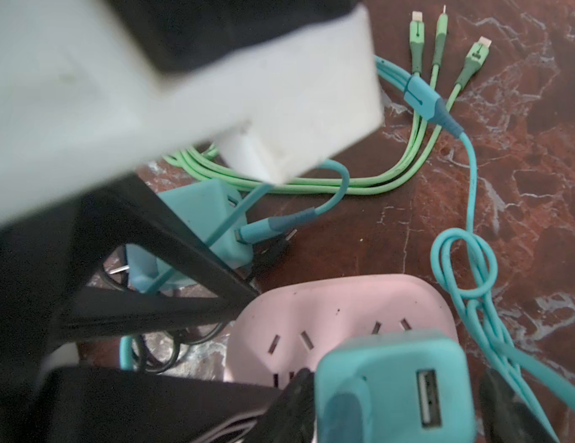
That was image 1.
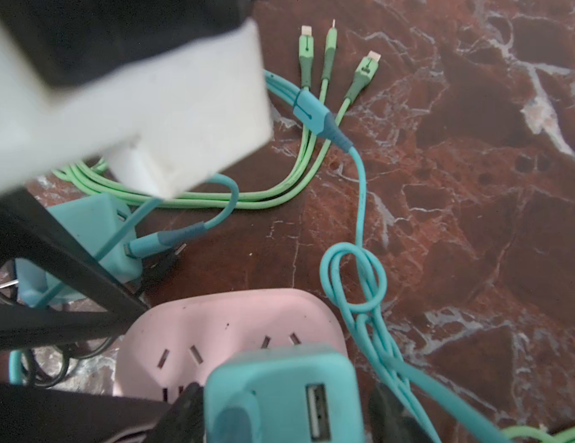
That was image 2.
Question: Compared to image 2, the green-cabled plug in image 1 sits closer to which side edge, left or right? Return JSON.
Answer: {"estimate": "right"}

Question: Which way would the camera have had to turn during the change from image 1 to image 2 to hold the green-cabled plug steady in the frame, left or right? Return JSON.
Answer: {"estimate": "left"}

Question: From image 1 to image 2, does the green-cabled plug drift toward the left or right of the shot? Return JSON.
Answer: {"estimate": "left"}

